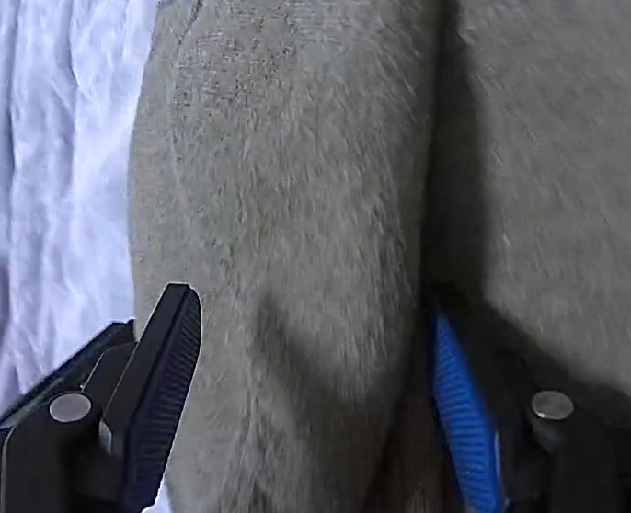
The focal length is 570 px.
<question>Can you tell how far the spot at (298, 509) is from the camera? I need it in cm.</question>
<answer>12.7 cm</answer>
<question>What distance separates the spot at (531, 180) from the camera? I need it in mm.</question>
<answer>114 mm</answer>
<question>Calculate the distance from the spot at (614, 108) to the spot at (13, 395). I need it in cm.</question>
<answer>92.6 cm</answer>
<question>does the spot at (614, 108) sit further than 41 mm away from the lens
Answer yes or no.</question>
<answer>yes</answer>
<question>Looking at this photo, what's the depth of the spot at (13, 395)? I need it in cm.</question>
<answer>80.4 cm</answer>
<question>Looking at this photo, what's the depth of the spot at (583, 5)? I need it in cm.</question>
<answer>10.2 cm</answer>
